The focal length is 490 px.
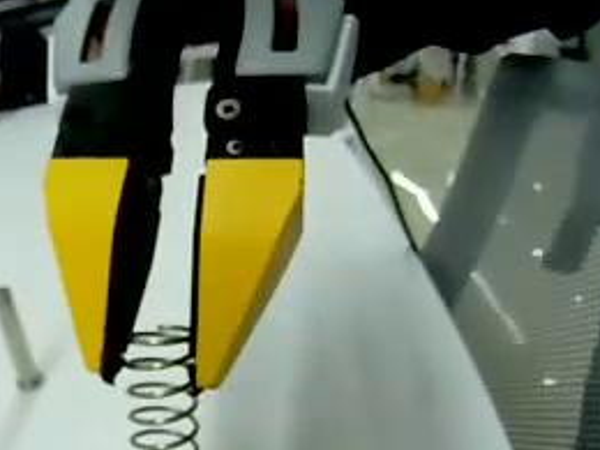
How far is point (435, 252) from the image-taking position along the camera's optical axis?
347 mm

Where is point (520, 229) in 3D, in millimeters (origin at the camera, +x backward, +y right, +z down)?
(-293, 144, 2)

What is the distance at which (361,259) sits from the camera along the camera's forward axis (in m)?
0.357

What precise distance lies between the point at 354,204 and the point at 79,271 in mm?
387

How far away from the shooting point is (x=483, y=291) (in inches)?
12.10

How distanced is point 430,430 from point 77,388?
0.175 m

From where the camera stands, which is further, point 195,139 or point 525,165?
point 195,139

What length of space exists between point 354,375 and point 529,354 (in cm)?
10.3

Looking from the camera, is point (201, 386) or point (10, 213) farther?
point (10, 213)

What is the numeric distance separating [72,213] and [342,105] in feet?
0.220

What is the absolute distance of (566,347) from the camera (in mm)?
229

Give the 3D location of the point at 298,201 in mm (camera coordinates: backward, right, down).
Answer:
(-100, 0, -5)

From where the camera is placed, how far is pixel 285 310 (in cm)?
29.5

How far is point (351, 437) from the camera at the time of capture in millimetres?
201

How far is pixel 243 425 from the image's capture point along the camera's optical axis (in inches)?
8.12

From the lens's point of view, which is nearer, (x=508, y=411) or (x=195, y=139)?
(x=508, y=411)

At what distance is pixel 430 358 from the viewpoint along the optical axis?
0.251 metres
